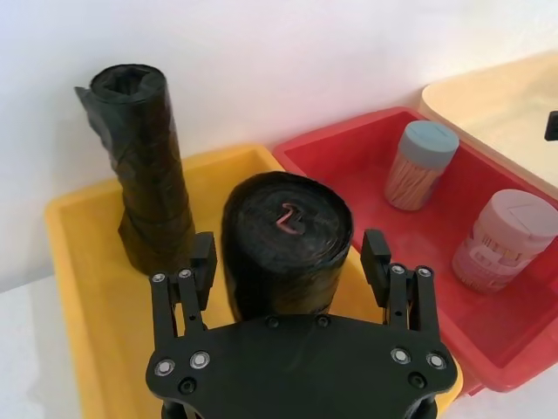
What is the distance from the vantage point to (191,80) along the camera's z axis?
0.244 meters

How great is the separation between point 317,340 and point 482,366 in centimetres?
13.9

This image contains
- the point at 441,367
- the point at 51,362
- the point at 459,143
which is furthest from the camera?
the point at 459,143

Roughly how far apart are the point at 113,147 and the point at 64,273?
0.084m

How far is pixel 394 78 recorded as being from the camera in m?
0.371

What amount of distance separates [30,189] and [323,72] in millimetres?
254

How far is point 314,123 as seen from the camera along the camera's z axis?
0.344 metres

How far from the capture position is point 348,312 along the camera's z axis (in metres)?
0.240

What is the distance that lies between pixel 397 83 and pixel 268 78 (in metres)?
0.174

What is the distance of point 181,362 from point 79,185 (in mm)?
207

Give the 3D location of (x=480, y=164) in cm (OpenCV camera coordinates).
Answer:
(19.2, -4.3, 32.2)

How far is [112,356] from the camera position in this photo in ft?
0.766

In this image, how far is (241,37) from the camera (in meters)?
0.246

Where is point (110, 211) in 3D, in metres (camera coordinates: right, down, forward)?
(-0.133, 0.001, 0.271)

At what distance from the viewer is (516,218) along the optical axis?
25.2 cm

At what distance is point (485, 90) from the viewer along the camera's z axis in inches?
18.99

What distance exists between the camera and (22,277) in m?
0.279

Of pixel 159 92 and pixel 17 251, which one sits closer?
pixel 159 92

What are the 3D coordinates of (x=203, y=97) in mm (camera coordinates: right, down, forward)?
(-56, -85, 258)

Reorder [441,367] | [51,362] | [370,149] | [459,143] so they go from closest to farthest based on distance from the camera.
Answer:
[441,367] → [51,362] → [459,143] → [370,149]

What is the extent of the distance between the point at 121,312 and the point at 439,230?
12.05 inches

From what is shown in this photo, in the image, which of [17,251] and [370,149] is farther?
[370,149]

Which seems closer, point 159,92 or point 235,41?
point 159,92
